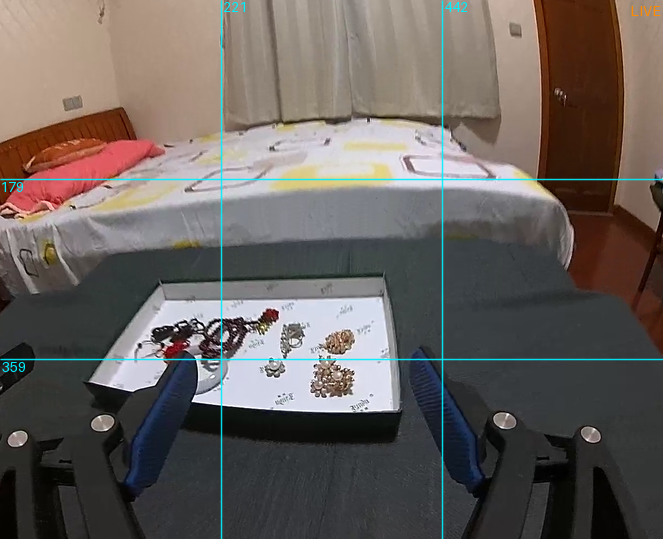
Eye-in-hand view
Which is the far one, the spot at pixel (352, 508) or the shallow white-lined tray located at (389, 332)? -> the shallow white-lined tray located at (389, 332)
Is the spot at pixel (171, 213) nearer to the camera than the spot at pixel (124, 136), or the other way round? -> the spot at pixel (171, 213)
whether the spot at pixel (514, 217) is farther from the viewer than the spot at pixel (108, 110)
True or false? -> false
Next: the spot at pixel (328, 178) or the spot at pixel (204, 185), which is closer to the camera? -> the spot at pixel (328, 178)
